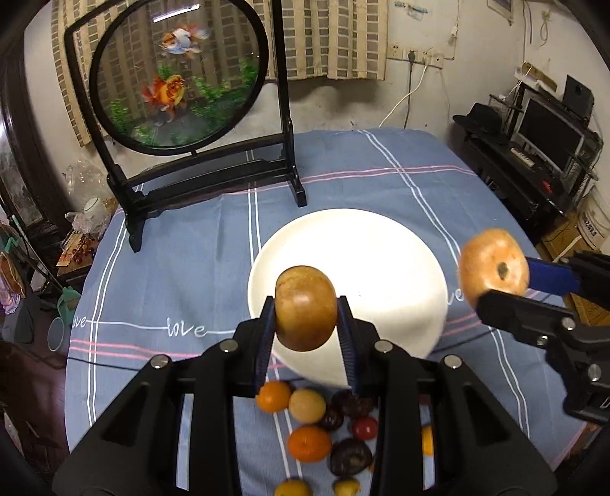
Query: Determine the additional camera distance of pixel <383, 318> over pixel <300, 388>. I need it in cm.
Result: Around 4.7 cm
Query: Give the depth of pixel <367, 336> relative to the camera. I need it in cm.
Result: Around 9.2 cm
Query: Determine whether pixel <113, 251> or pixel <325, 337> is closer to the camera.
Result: Pixel <325, 337>
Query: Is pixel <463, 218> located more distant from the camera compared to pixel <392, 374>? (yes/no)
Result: Yes
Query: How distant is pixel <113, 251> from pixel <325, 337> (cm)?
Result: Around 46.5 cm
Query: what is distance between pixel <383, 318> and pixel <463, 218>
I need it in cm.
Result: Around 25.7 cm
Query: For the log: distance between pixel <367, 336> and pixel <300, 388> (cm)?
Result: Around 18.4 cm
